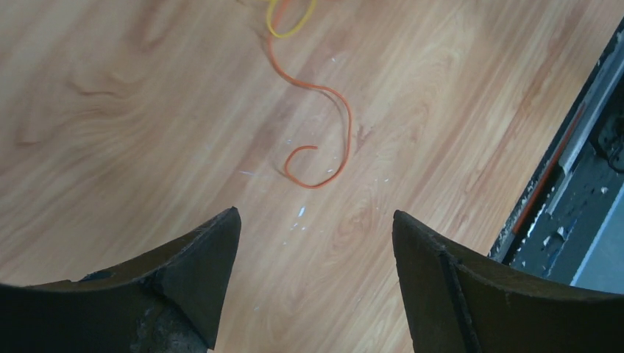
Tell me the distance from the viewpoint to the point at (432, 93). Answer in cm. 27.5 centimetres.
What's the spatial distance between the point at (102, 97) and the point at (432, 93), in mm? 244 millimetres.
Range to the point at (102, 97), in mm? 182 millimetres.
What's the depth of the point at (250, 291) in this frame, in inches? 9.3 inches.
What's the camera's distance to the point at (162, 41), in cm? 18.9 centimetres.
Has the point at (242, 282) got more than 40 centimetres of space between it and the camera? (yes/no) No.
